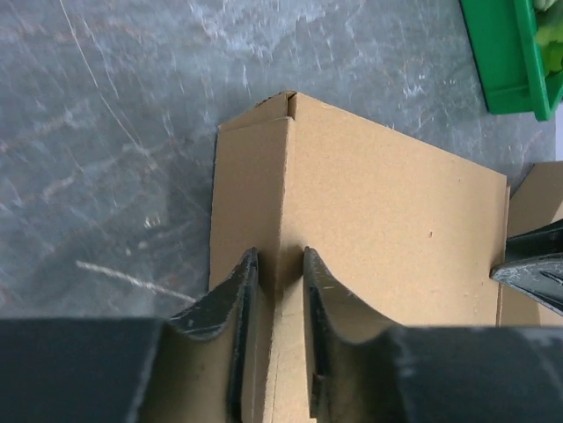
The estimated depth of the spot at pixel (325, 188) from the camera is 155 millimetres.
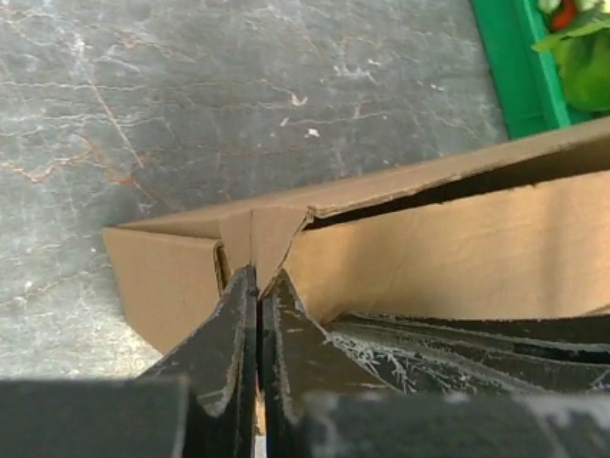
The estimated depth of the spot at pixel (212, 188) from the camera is 356 millimetres.
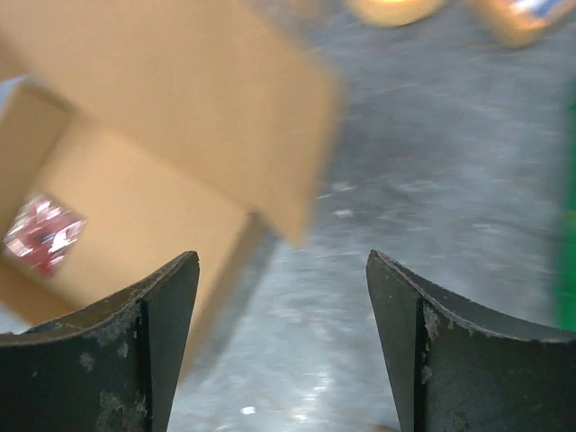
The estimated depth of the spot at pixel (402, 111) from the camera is 318 millimetres.
